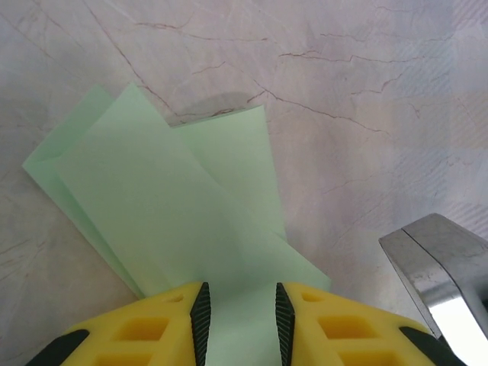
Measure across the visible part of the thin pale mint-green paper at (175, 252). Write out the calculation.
Physical size ≈ 3.8 cm
Edges: (140, 288), (232, 196)
Size in pixels = sqrt((232 - 140)^2 + (288 - 196)^2) = 130 px
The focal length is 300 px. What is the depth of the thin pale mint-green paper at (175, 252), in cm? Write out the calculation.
Depth = focal length * physical size / size in pixels = 300 * 3.8 / 130 = 8.8 cm
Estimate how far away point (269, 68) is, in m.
0.107
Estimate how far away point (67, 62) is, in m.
0.067
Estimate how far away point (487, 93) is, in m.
0.315
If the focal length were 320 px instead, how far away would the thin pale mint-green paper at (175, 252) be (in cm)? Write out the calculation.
Depth = focal length * physical size / size in pixels = 320 * 3.8 / 130 = 9.4 cm
